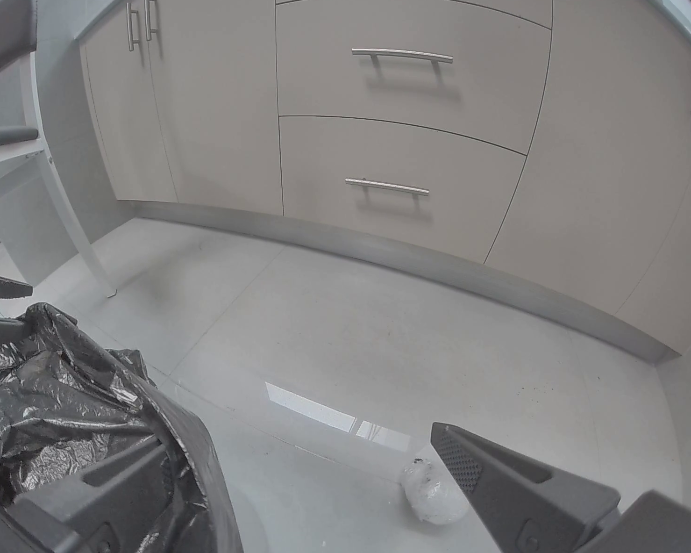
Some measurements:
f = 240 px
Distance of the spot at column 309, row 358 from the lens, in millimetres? 392 mm
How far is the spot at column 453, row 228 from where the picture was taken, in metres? 0.463 m
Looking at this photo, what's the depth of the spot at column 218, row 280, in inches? 20.9 in
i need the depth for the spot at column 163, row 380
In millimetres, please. 314 mm
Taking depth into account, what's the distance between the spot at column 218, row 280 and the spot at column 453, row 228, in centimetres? 52.7 cm
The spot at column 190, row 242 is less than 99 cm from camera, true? yes
